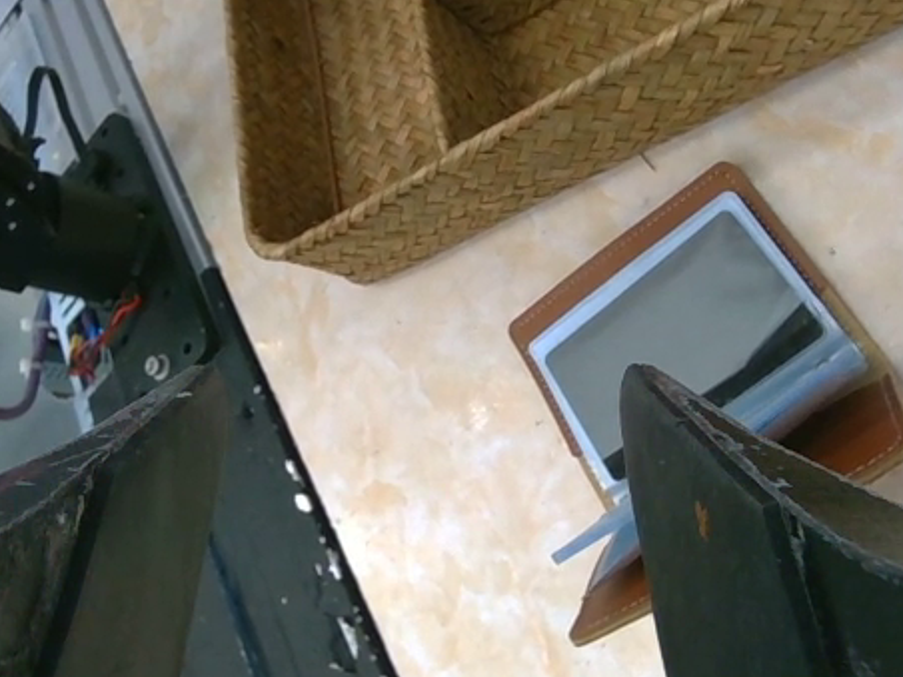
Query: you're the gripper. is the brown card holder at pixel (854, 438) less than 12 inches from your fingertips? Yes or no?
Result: yes
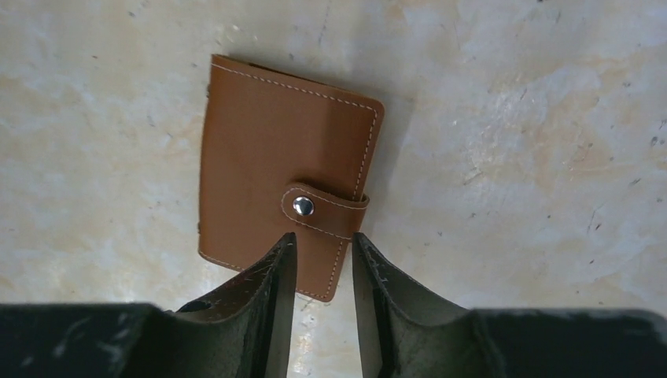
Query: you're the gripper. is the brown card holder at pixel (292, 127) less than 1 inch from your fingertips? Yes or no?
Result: no
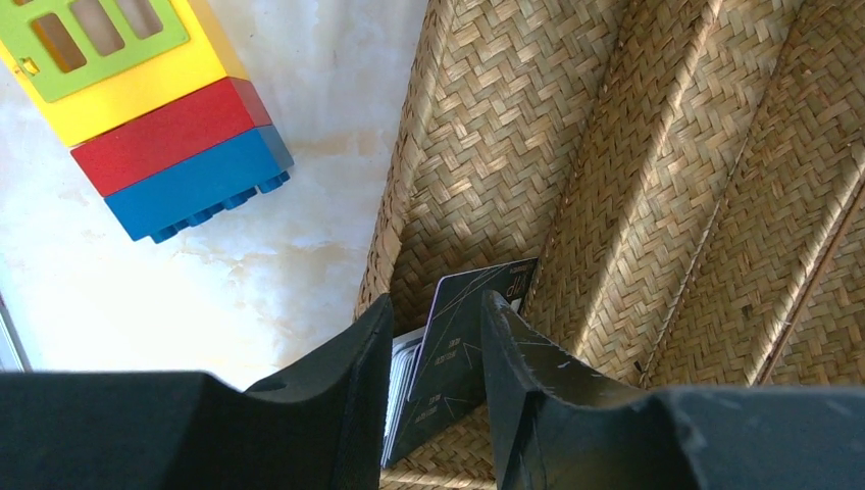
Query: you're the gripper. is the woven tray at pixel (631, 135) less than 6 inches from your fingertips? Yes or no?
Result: yes
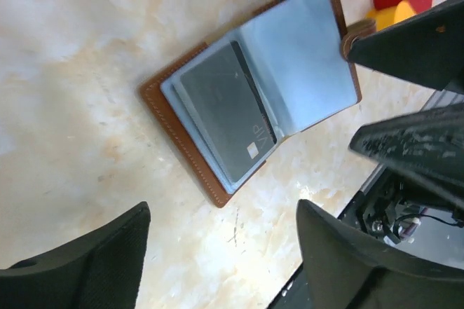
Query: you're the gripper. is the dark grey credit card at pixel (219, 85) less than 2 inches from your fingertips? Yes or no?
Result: no
